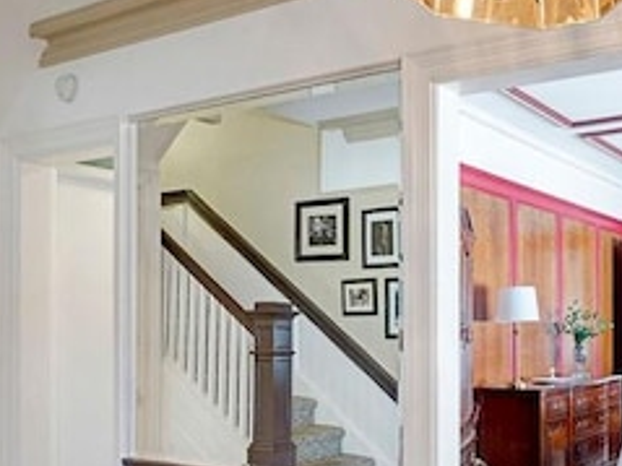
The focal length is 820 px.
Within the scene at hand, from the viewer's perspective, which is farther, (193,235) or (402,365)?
(193,235)

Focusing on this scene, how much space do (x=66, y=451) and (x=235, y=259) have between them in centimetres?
167

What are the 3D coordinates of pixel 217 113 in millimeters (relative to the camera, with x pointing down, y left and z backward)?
(-506, 373, -3842)

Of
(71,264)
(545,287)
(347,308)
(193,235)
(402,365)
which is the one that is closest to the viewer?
(402,365)

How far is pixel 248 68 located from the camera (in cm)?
361

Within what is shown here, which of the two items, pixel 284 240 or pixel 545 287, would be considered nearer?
pixel 284 240

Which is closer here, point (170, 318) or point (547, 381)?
point (170, 318)

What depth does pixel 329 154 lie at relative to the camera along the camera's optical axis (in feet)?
11.9

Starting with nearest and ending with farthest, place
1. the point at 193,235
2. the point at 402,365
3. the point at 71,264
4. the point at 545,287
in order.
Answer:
the point at 402,365
the point at 193,235
the point at 71,264
the point at 545,287

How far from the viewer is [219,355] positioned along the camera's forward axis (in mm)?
3954

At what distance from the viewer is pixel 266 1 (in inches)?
140

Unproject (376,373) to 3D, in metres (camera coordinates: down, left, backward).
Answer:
(0.56, -0.26, -3.23)

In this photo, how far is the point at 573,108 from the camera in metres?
5.15

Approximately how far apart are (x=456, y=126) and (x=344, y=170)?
25.4 inches

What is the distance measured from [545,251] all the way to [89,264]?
316 cm

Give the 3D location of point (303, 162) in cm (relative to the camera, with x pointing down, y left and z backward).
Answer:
(-30, 1, -376)

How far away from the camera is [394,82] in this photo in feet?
10.3

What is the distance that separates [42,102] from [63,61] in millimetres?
257

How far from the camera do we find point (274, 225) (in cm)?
400

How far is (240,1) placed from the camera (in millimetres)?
3667

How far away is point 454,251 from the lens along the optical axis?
2.99 m

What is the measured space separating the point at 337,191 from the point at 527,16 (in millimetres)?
1671

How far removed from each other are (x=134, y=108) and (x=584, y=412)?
3535 millimetres
